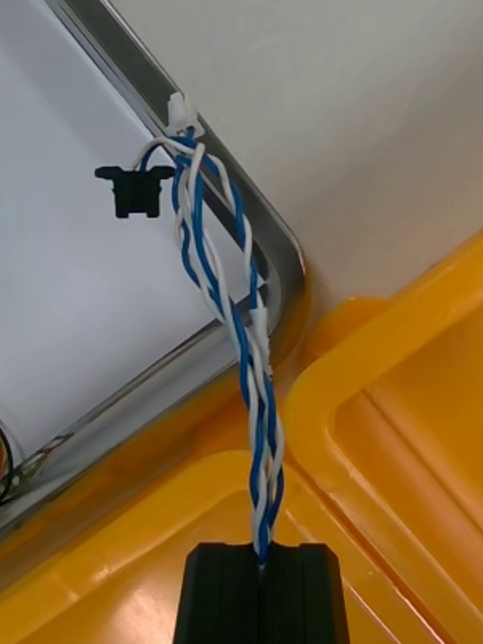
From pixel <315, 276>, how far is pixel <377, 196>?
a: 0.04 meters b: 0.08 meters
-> a
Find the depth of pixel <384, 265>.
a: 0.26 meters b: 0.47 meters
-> a
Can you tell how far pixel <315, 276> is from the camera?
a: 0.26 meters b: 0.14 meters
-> a
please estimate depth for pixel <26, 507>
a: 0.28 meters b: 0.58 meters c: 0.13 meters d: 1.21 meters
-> a
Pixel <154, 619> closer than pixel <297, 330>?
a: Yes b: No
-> b
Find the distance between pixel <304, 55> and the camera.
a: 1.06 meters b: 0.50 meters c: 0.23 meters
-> c
